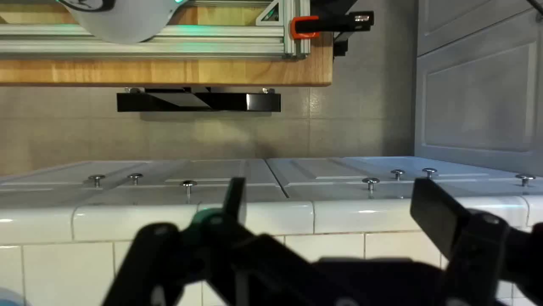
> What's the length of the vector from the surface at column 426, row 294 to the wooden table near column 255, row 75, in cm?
44.6 centimeters
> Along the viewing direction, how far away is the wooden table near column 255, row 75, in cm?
49.2 centimeters
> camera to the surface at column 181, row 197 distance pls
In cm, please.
47.1 centimeters
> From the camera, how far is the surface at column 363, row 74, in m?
1.379 meters
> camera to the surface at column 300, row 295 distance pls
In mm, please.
73 millimeters
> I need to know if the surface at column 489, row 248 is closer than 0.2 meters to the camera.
yes
